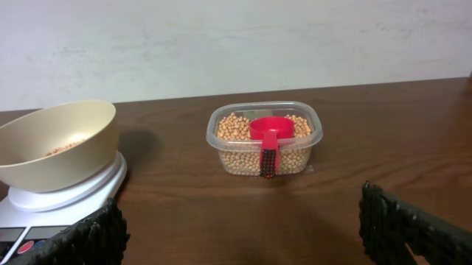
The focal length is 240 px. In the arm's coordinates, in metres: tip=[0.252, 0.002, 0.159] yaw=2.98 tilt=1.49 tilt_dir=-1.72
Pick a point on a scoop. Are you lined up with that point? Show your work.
Scoop: at (269, 132)
Where the gripper would land if lowered straight down: below the picture
Offset right in the picture ≈ 0.041 m
Offset up in the picture ≈ 0.215 m
Picture right, in the arm's axes = (cos(yaw), sin(yaw)) = (cos(2.98), sin(2.98)) = (-0.987, 0.161)
Picture up, in the arm's axes = (-sin(yaw), cos(yaw)) = (-0.161, -0.987)
Move = offset right × picture right + offset up × picture up = 0.041 × (-0.987, 0.161) + 0.215 × (-0.161, -0.987) = (-0.075, -0.206) m
Goal = tip + move = (0.252, 0.002) + (-0.075, -0.206) = (0.177, -0.204) m
Length of the move = √((-0.075)² + (-0.206)²) = 0.219 m
Lined up (within 0.02 m)? 0.219 ≥ 0.02, so no
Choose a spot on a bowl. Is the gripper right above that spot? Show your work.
Bowl: at (77, 122)
Where the gripper would land if lowered straight down: below the picture
Offset right in the picture ≈ -0.272 m
Offset up in the picture ≈ 0.287 m
Picture right, in the arm's axes = (cos(yaw), sin(yaw)) = (cos(2.98), sin(2.98)) = (-0.987, 0.161)
Picture up, in the arm's axes = (-sin(yaw), cos(yaw)) = (-0.161, -0.987)
Move = offset right × picture right + offset up × picture up = -0.272 × (-0.987, 0.161) + 0.287 × (-0.161, -0.987) = (0.222, -0.327) m
Goal = tip + move = (0.252, 0.002) + (0.222, -0.327) = (0.474, -0.325) m
Length of the move = √(0.222² + (-0.327)²) = 0.395 m
Lined up (within 0.02 m)? 0.395 ≥ 0.02, so no
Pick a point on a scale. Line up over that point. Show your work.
Scale: at (37, 213)
Where the gripper would land if lowered straight down: below the picture
Offset right in the picture ≈ -0.257 m
Offset up in the picture ≈ 0.140 m
Picture right, in the arm's axes = (cos(yaw), sin(yaw)) = (cos(2.98), sin(2.98)) = (-0.987, 0.161)
Picture up, in the arm's axes = (-sin(yaw), cos(yaw)) = (-0.161, -0.987)
Move = offset right × picture right + offset up × picture up = -0.257 × (-0.987, 0.161) + 0.140 × (-0.161, -0.987) = (0.231, -0.180) m
Goal = tip + move = (0.252, 0.002) + (0.231, -0.180) = (0.483, -0.178) m
Length of the move = √(0.231² + (-0.180)²) = 0.293 m
Already lined up (within 0.02 m)? 0.293 ≥ 0.02, so no
